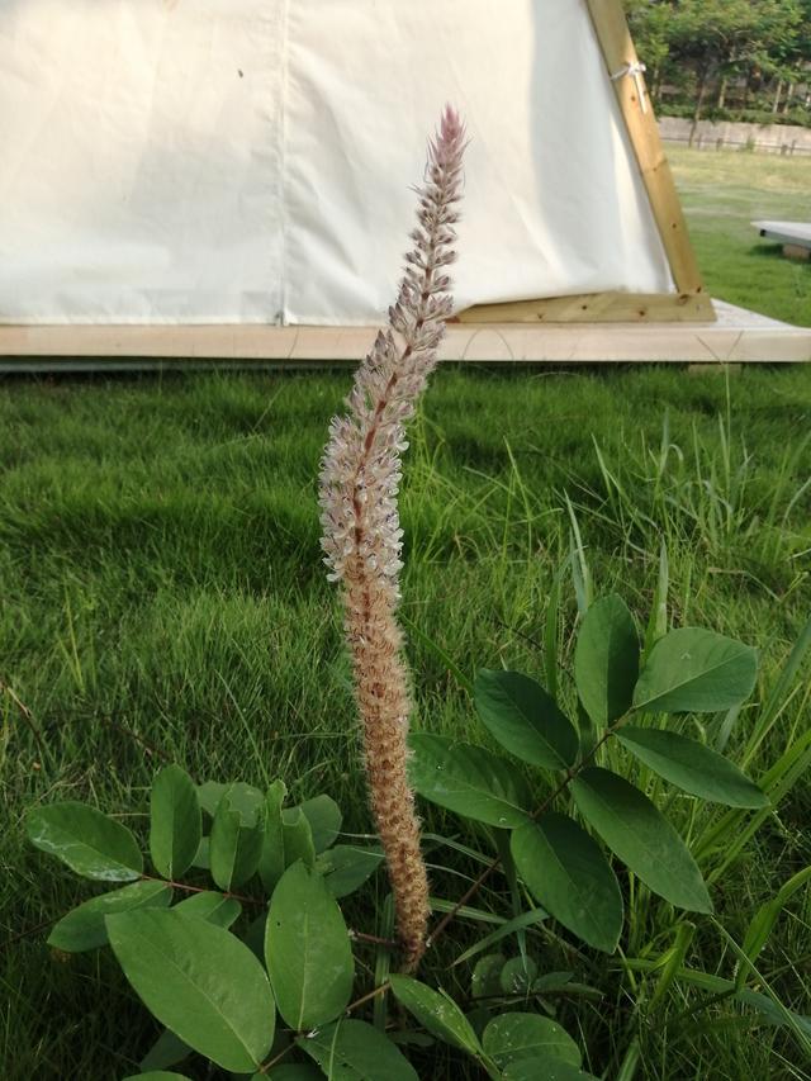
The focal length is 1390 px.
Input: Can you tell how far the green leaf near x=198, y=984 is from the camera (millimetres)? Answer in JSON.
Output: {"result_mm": 556}
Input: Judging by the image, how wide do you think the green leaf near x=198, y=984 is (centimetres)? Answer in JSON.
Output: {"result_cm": 4.5}
